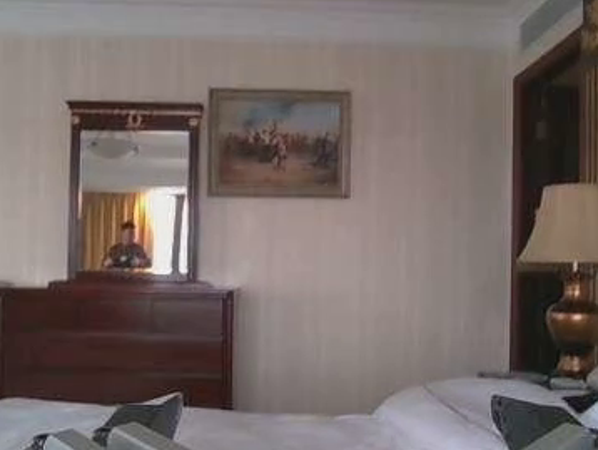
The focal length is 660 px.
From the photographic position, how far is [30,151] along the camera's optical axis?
12.011 ft

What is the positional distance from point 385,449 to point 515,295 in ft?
8.128

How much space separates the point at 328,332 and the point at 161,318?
0.981 m

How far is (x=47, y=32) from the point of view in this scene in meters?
3.711

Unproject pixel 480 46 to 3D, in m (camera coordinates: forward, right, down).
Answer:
(3.830, 1.052, -1.033)

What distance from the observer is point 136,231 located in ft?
11.922

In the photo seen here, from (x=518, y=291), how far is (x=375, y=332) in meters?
0.831

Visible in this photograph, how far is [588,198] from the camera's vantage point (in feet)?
7.797

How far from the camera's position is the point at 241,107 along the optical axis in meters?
3.731

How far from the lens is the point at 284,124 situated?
12.259 feet

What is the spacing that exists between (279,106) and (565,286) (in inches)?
75.49

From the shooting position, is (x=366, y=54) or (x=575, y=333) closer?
(x=575, y=333)

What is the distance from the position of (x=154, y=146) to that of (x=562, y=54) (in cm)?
216.0

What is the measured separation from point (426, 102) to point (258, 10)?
1091 mm

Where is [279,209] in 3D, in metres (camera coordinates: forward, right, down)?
(3.712, -0.106, -0.080)

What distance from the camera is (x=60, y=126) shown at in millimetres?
3678

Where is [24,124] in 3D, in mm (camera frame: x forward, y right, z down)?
(3669, -1522, -553)

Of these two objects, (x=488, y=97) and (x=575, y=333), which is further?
(x=488, y=97)

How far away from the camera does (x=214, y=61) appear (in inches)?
147.47

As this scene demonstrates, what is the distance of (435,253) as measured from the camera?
373.3 centimetres
